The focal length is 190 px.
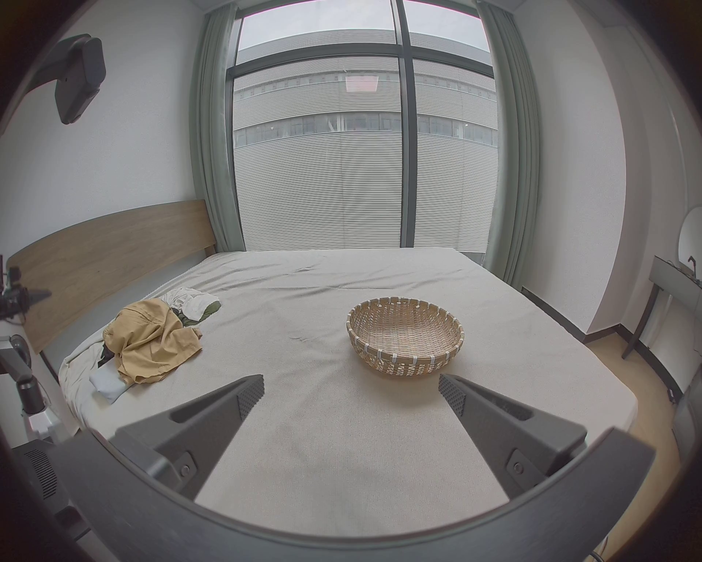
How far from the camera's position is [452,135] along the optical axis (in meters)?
1.08

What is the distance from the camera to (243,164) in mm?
1294

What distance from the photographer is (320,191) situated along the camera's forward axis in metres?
1.38

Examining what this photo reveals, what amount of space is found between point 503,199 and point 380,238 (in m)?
1.01

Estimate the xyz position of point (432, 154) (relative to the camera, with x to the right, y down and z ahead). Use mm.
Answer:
(599, -919, 1153)

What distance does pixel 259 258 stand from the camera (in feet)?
4.05

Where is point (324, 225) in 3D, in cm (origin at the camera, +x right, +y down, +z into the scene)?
(-20.2, -44.3, 147.2)

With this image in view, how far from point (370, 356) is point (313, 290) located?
0.46 meters

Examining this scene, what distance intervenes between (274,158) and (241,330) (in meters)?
1.37

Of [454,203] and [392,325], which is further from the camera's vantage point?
[454,203]

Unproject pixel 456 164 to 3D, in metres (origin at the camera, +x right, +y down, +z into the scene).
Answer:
(0.793, -0.869, 1.159)

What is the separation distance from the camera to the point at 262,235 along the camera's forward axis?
4.913ft

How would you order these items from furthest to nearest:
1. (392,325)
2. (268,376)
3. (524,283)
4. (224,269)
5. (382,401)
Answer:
(524,283) → (224,269) → (392,325) → (268,376) → (382,401)

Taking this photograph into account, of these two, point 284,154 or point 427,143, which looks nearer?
point 427,143

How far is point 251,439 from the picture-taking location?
9.70 inches

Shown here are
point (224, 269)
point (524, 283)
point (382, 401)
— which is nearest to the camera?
point (382, 401)

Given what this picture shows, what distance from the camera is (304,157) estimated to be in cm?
128.2

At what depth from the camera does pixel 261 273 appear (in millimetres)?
953

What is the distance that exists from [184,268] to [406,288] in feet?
4.92

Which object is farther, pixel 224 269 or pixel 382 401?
pixel 224 269

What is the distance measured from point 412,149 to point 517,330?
1.27 metres

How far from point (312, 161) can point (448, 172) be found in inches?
40.33

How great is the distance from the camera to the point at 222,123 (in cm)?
100.8
